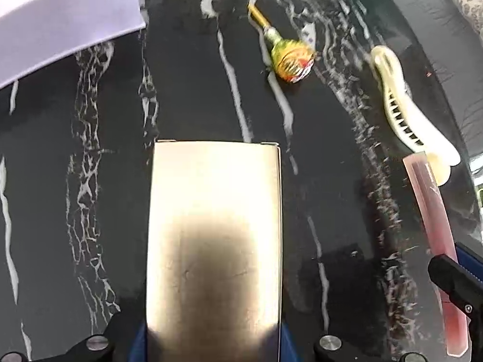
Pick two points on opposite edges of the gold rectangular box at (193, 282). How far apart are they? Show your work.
Physical size ~ 4.4 cm
Opposite edges: (146, 281), (280, 284)
Apparent size = sqrt((280 - 146)**2 + (284 - 281)**2) = 134 px
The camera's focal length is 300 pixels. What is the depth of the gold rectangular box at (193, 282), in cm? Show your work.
Distance from the camera = focal length * physical size / apparent size = 300 * 4.4 / 134 = 9.9 cm
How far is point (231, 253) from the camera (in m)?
0.094
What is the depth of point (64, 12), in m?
0.135
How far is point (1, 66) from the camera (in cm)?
14.7
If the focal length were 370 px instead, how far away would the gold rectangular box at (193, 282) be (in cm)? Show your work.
Distance from the camera = focal length * physical size / apparent size = 370 * 4.4 / 134 = 12.1 cm
